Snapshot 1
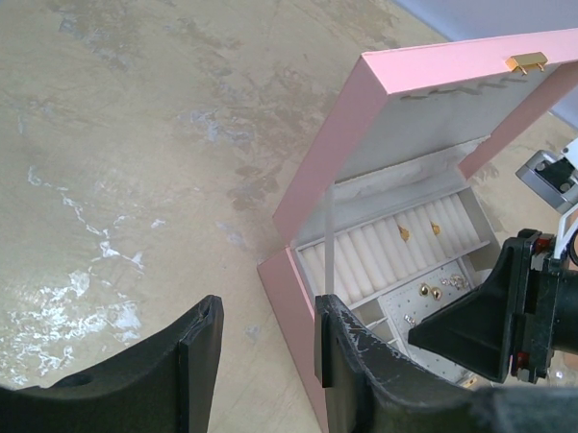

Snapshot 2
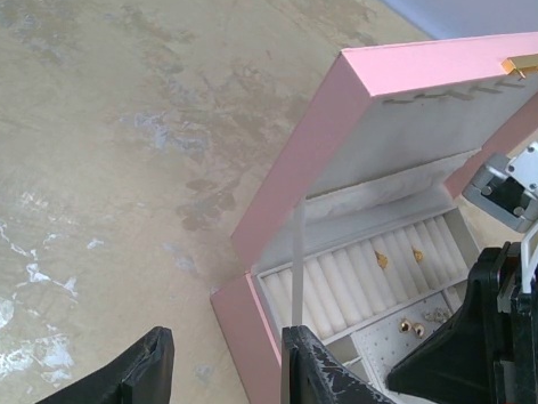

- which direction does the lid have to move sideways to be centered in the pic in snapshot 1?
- Left
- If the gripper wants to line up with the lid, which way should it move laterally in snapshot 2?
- Right
